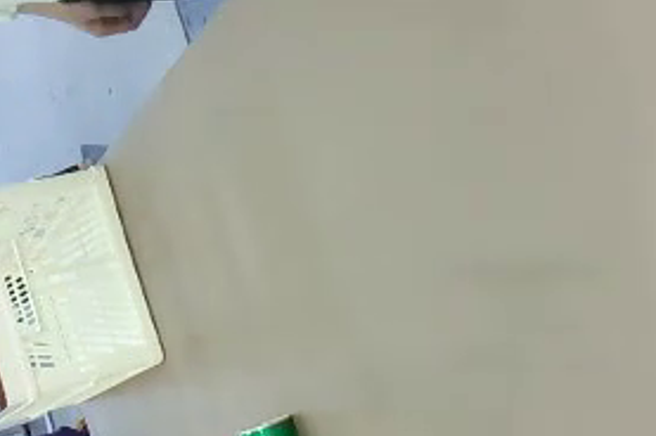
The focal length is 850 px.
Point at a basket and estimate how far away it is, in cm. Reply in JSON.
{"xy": [34, 299], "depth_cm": 95.6}
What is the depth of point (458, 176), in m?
0.53
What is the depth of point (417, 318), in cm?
59.6
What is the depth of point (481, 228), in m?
0.52
